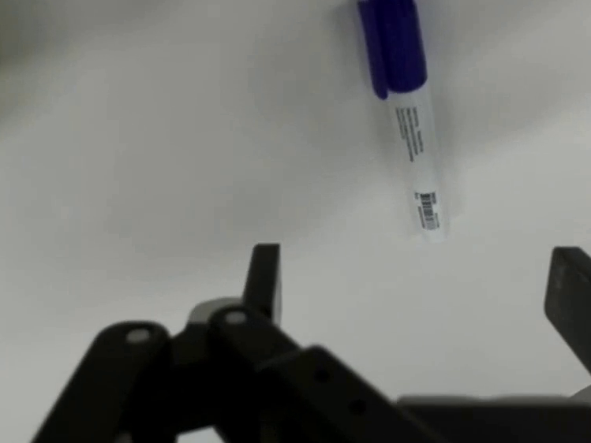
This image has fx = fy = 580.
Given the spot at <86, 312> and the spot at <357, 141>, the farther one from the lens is the spot at <86, 312>.
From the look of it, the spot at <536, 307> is 35.4 centimeters from the camera.
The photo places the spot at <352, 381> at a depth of 9.3 centimeters.
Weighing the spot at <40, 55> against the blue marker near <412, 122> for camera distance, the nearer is the spot at <40, 55>.
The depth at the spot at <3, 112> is 21.1 centimeters.
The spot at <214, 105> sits 21.9 centimeters from the camera.
